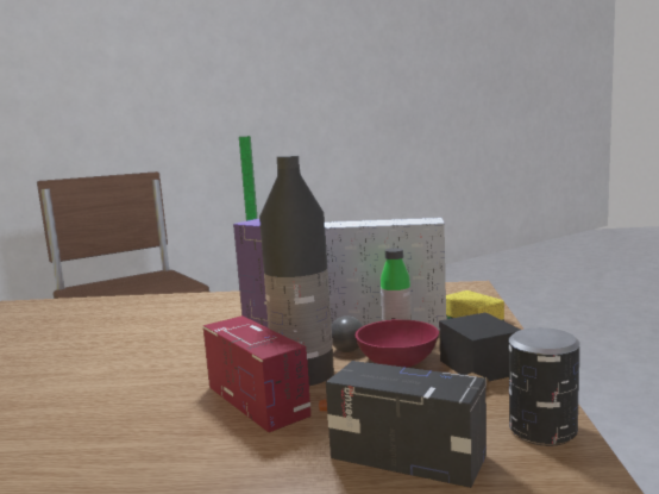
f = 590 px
How far apart are the bottle located at (395, 287) and the sponge located at (472, 305) in real space, point to point?
1. 15.6 centimetres
2. 32.6 centimetres
=> 1.
For this image, determine the depth of the box located at (258, 371).
1. 32.3 centimetres
2. 68.3 centimetres
3. 144.1 centimetres
4. 304.1 centimetres
=> 2.
What's the as-the-crow-flies distance from the bowl located at (397, 337) to the box located at (258, 371)?
1. 21.2 centimetres
2. 58.4 centimetres
3. 29.7 centimetres
4. 41.6 centimetres
=> 3.
how far away is the sponge located at (472, 305) from the camera in this shot
1. 147.4 centimetres
2. 221.4 centimetres
3. 98.2 centimetres
=> 3.
Does the bowl located at (397, 337) appear deeper in the image than the surface at (531, 331)?
1. No
2. Yes
=> 2.
Give the depth of the surface at (413, 339) relative to the camera.
1. 129.4 centimetres
2. 90.1 centimetres
=> 2.
I'd like the distance from the camera to the bottle located at (395, 287).
1. 44.2 centimetres
2. 92.0 centimetres
=> 2.
Which one's further back, the surface at (453, 289) or the surface at (395, 274)?
1. the surface at (395, 274)
2. the surface at (453, 289)
=> 2.
